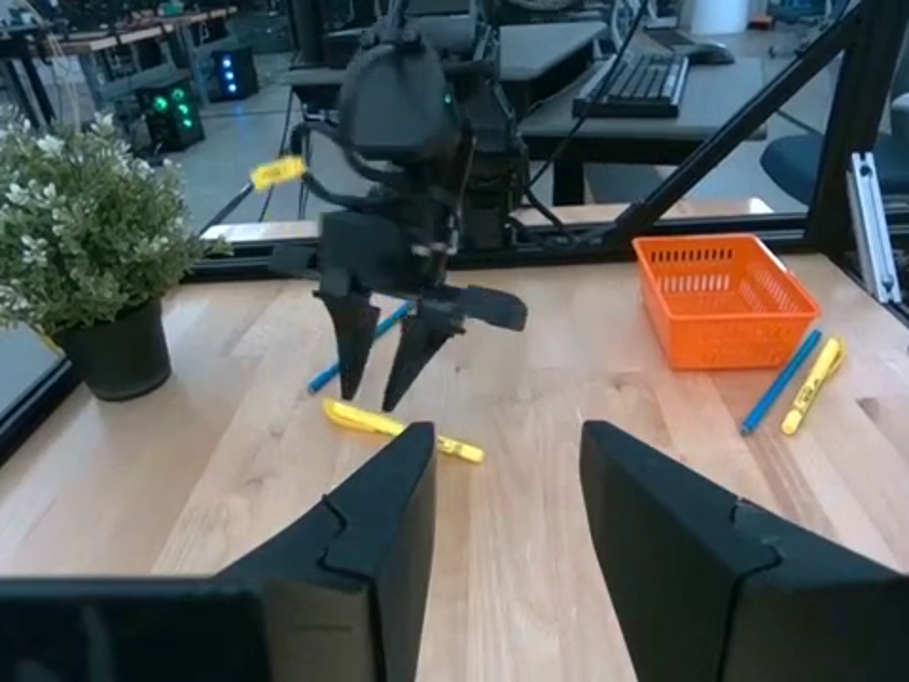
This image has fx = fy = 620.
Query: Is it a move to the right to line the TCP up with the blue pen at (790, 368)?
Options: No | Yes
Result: Yes
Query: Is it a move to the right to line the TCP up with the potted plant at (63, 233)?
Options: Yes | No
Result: No
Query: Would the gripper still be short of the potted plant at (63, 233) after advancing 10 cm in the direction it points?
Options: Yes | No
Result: Yes
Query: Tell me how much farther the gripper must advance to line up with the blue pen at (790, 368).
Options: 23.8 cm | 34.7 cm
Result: 34.7 cm
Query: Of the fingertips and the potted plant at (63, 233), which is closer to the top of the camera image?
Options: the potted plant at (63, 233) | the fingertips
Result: the potted plant at (63, 233)
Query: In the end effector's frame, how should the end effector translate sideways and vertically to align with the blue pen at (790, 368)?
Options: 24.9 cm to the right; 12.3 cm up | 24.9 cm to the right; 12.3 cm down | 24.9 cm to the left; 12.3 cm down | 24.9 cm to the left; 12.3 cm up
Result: 24.9 cm to the right; 12.3 cm down
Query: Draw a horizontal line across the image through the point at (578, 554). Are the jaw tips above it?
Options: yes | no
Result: yes
